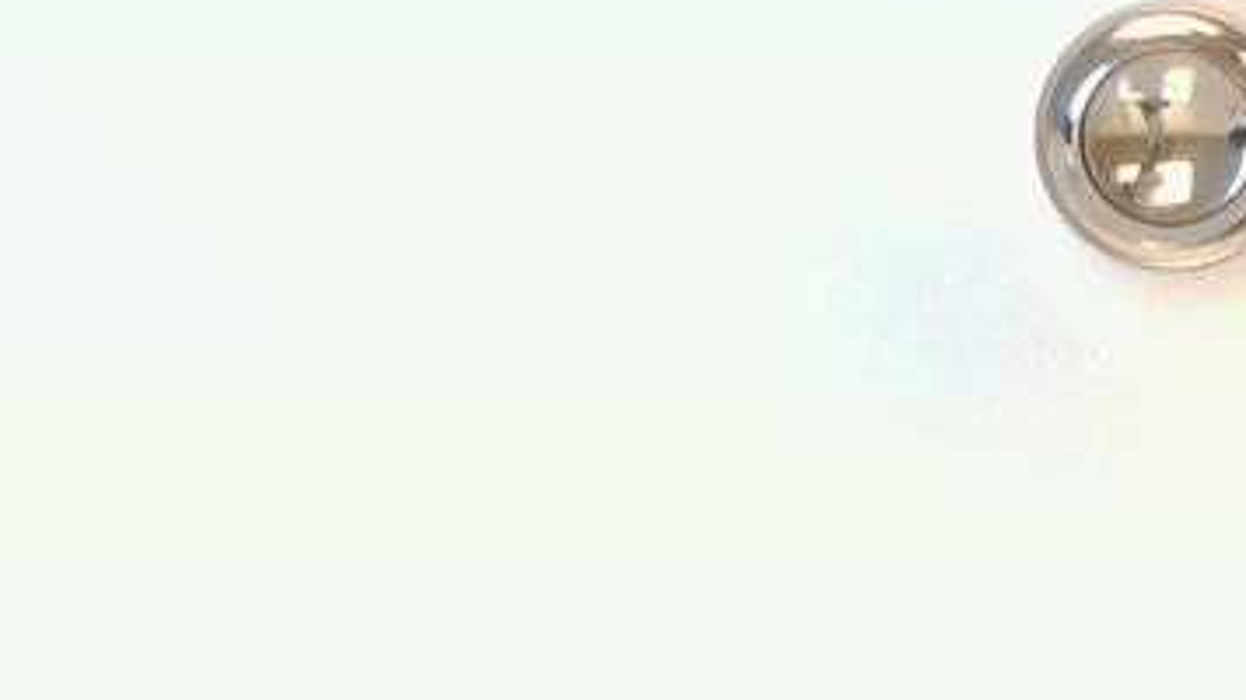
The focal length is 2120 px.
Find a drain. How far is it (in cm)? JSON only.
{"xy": [1174, 138], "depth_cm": 44.6}
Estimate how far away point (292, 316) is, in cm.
45.1
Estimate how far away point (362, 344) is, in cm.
45.0
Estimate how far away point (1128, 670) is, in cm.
44.0
